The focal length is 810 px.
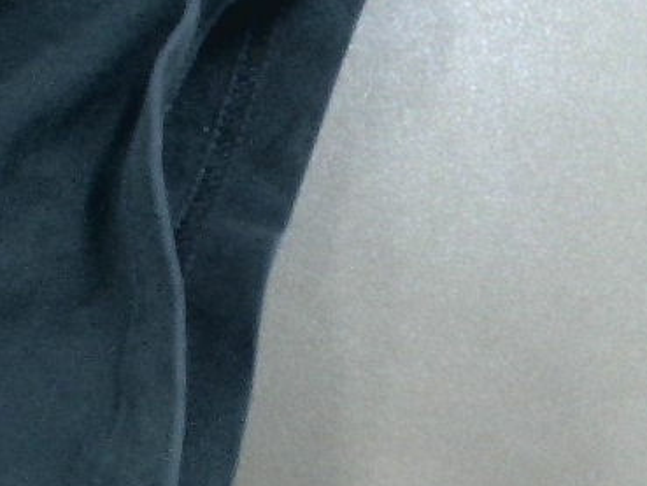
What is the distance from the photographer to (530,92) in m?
0.184

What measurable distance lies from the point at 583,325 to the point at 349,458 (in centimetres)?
5.9

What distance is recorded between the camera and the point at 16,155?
0.153 meters

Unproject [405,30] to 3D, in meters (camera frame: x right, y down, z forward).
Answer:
(0.018, -0.046, 0.180)

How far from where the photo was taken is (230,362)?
0.517 ft

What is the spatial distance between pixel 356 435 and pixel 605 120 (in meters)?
0.089

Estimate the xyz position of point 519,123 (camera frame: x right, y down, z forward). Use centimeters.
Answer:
(4.3, -2.6, 18.3)

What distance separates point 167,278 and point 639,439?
10.8cm

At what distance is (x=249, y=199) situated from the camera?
16.4cm

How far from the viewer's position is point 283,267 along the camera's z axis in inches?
6.66

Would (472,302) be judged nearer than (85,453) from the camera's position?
No

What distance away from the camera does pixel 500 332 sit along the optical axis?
17.7 cm

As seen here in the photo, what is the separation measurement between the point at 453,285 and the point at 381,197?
0.080 ft

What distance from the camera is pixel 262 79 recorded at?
0.550 feet

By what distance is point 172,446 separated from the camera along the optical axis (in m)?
0.149

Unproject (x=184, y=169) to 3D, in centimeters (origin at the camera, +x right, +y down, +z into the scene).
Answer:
(-2.8, -1.5, 16.1)

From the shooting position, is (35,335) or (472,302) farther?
(472,302)

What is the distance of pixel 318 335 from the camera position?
0.169 metres

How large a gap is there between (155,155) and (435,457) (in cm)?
8.5

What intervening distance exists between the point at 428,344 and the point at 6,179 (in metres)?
0.092
